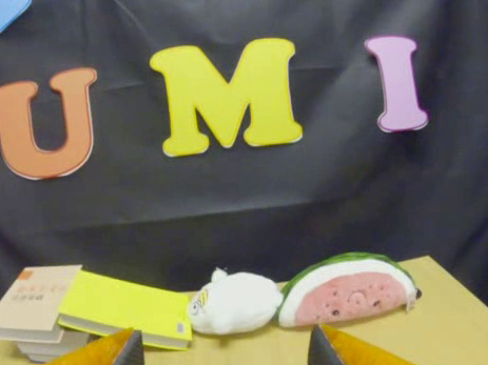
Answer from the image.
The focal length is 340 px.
1. If the goal is to get the watermelon-slice toy at pixel (349, 292) nearer the photo's vertical midline, should I tap its left or right side?
A. left
B. right
B
2. Tap the watermelon-slice toy at pixel (349, 292) on its left side, camera view. Does the watermelon-slice toy at pixel (349, 292) end up closer or farther, relative to the white plush toy at pixel (236, 303)?
A. farther
B. closer
A
